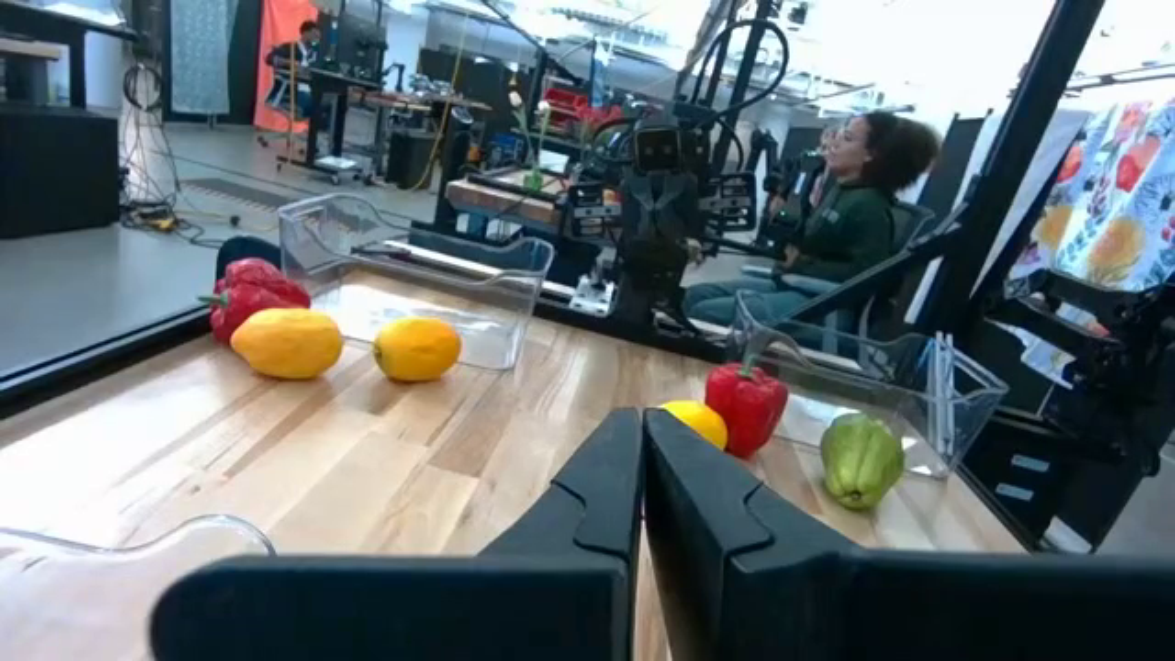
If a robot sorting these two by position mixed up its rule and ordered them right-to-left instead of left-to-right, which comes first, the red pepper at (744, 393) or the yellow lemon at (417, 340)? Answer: the red pepper
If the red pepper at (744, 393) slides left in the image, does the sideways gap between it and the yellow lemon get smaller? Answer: yes
